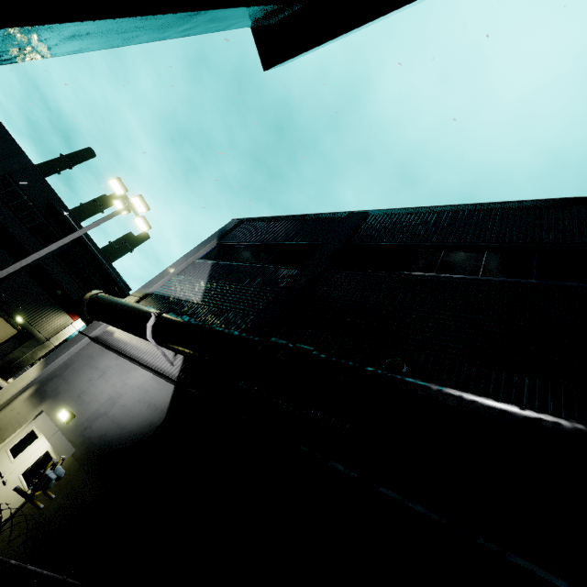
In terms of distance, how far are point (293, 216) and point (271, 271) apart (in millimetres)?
4809

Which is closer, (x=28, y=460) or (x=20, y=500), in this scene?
(x=20, y=500)

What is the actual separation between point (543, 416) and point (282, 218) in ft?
46.0

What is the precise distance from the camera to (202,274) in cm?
1363

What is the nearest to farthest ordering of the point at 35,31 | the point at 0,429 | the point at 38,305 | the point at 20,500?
the point at 35,31 < the point at 20,500 < the point at 0,429 < the point at 38,305

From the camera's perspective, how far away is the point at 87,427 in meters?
8.02

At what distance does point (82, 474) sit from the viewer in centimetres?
686

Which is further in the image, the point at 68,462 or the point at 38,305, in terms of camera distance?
the point at 38,305

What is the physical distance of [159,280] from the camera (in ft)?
46.5

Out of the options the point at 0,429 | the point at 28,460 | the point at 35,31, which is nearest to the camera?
the point at 35,31

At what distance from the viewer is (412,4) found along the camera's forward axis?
476cm

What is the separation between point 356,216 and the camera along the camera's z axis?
42.1ft

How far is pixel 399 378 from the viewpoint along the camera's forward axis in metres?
4.51

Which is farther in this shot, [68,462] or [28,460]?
[28,460]

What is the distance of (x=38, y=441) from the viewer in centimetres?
832

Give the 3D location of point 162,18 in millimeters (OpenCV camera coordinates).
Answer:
(-1519, -3194, 3412)

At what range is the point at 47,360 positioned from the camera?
11.3 meters

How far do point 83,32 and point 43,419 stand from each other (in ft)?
34.5

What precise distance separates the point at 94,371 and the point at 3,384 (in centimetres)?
2643

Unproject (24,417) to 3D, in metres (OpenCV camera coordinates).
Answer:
(-8.51, 3.93, 9.27)

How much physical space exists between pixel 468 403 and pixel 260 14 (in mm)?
6719

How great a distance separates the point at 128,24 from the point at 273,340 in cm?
500

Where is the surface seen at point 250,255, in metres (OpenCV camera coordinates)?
(-2.03, -1.81, 13.95)
